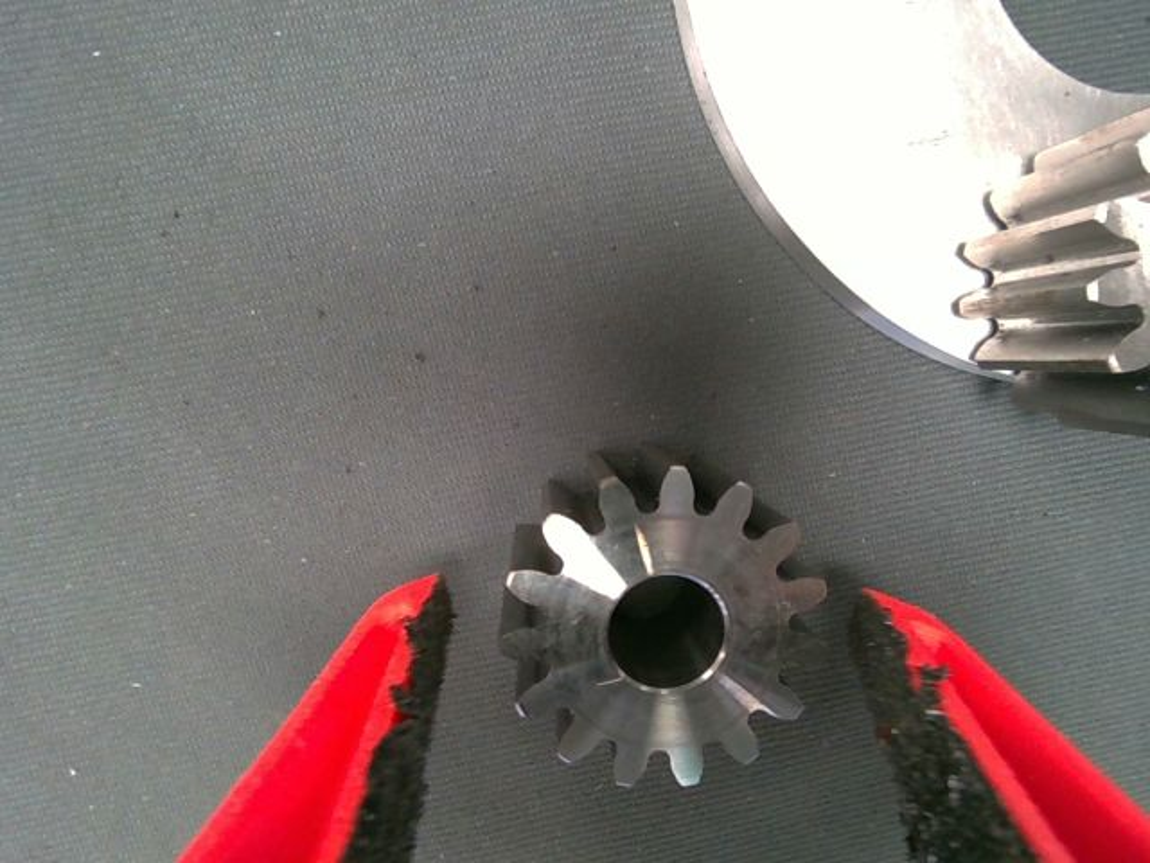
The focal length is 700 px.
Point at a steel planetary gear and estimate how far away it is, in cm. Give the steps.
Location: (649, 642)
Endpoints: (626, 784), (689, 473)
Size in the image = √((689 − 626)² + (784 − 473)²) = 317 px
Physical size ≈ 3.9 cm
Depth = focal length × physical size ÷ size in the image = 700 × 3.9 ÷ 317 = 8.6 cm
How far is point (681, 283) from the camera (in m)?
0.106
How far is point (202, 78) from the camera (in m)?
0.097
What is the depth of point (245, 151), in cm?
9.9
